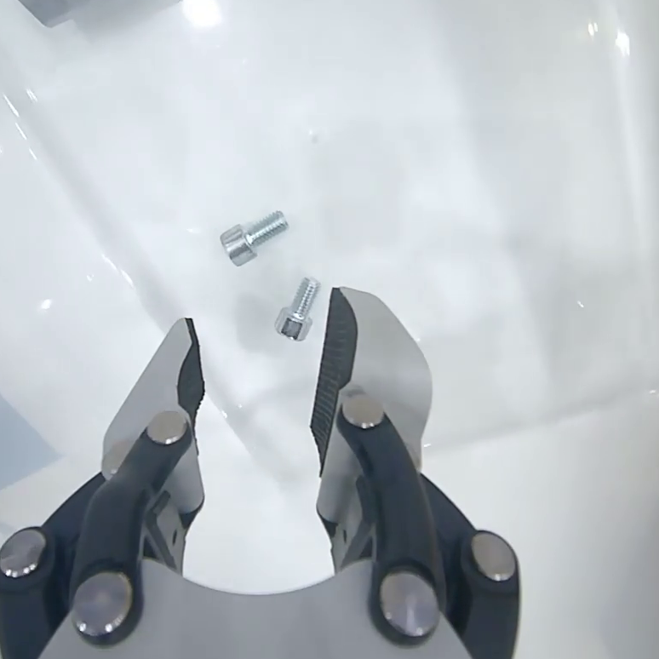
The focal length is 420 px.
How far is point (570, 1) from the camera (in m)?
0.105
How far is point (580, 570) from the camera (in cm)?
16.7
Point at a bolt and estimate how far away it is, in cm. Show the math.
Pixel: (300, 308)
Edges: (287, 336), (315, 279)
Span in pixels = sqrt((315 - 287)^2 + (336 - 279)^2) = 64 px
Physical span ≈ 2.6 cm
Depth = focal length * physical span / span in pixels = 420 * 2.6 / 64 = 17.1 cm
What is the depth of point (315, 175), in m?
0.140
